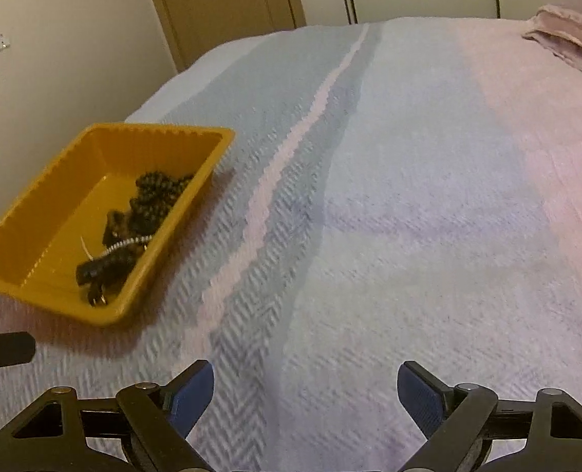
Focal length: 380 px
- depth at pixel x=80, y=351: 24.6 centimeters
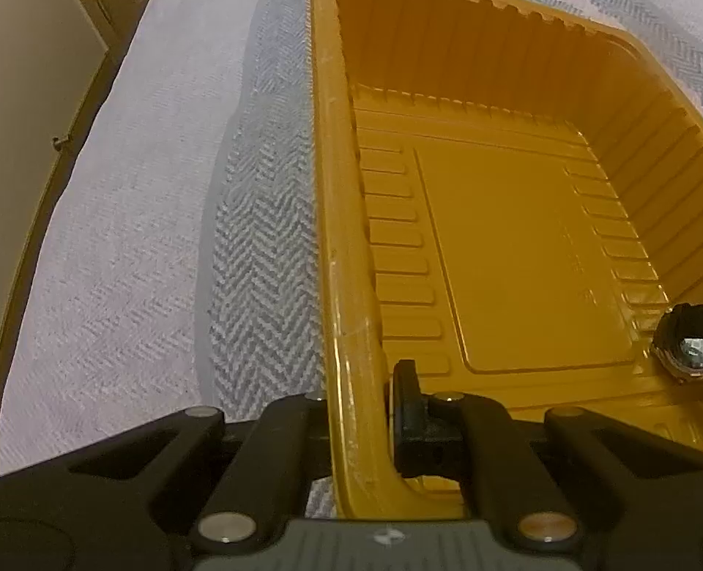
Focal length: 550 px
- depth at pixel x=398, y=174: 23.6 centimeters
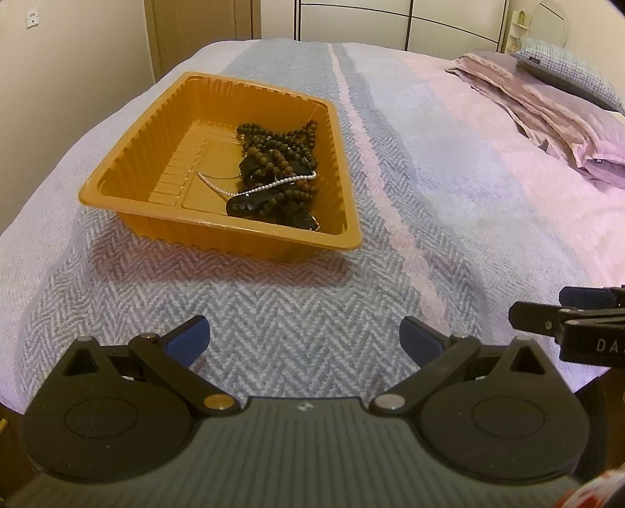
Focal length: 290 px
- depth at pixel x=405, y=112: 49.8 centimeters
